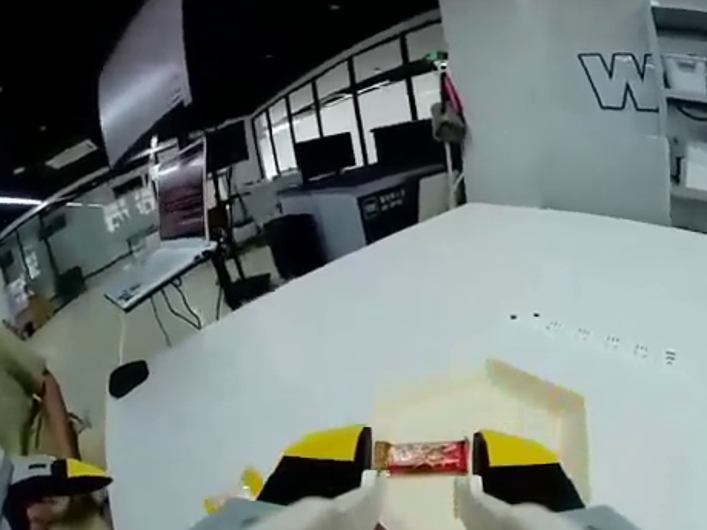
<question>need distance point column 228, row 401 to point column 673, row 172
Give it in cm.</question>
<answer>~242.3cm.</answer>
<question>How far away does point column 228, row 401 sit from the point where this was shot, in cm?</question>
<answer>~38.9cm.</answer>
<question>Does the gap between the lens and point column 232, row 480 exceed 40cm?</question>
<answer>No.</answer>
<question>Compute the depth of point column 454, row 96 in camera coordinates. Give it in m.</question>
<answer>~2.259m.</answer>
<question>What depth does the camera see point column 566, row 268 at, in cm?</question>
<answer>~50.2cm.</answer>
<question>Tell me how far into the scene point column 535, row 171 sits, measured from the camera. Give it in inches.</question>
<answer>~84.0in.</answer>
